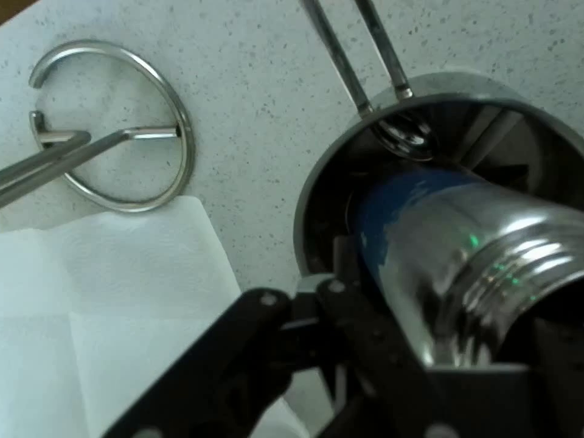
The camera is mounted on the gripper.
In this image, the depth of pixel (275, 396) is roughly 12 cm.
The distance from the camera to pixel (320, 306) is 12 cm.
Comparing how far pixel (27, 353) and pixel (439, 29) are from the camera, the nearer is pixel (439, 29).
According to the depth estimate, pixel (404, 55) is 29 cm from the camera.
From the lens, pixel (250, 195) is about 37 cm away.
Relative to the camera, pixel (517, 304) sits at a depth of 12 cm.
